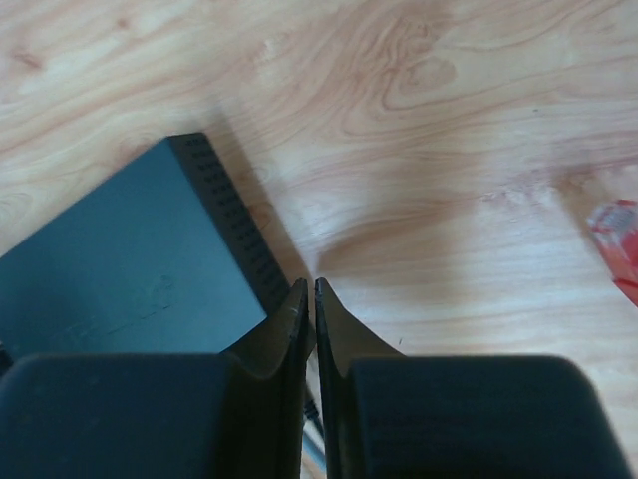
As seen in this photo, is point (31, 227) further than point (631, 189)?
Yes

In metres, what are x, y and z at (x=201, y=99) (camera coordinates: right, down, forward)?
(-0.044, -0.054, 0.151)

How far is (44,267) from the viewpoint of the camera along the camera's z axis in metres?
0.171

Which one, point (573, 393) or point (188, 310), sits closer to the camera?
point (573, 393)

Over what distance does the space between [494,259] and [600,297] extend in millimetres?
36

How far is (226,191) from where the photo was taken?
0.497 feet

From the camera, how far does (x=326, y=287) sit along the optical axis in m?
0.135

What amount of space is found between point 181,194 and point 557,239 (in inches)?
5.07

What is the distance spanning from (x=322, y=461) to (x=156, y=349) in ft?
0.319

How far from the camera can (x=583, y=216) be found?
0.122 meters

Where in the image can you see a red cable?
[618,239]

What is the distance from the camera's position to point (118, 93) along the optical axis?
0.532 ft

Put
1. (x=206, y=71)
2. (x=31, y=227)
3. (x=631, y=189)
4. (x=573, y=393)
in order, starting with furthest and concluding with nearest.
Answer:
(x=31, y=227), (x=206, y=71), (x=631, y=189), (x=573, y=393)

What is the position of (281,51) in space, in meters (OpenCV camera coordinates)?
(-0.012, -0.066, 0.136)

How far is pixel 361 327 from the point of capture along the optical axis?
9.7 centimetres

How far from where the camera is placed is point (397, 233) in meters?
0.143

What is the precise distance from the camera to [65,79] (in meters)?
0.168

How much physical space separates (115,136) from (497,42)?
0.505ft

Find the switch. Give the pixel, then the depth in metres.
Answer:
[120,269], 0.157 metres
